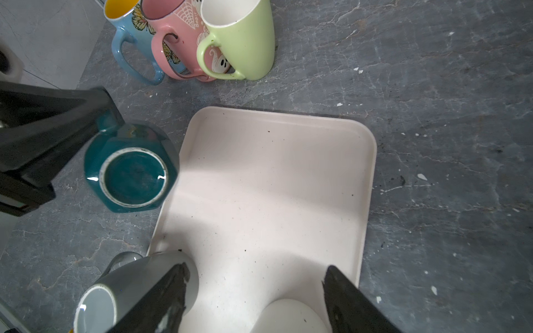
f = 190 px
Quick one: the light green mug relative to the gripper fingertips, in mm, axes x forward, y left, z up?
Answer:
(111, 15, 199)
